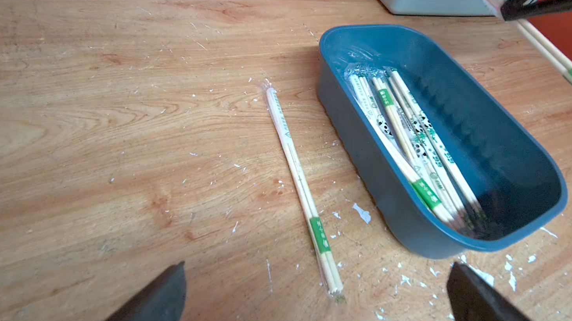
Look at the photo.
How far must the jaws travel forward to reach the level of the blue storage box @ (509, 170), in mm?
Roughly 159 millimetres.

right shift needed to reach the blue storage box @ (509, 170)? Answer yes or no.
yes

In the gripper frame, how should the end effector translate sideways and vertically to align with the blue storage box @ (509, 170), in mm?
201 millimetres right, then 68 millimetres down.

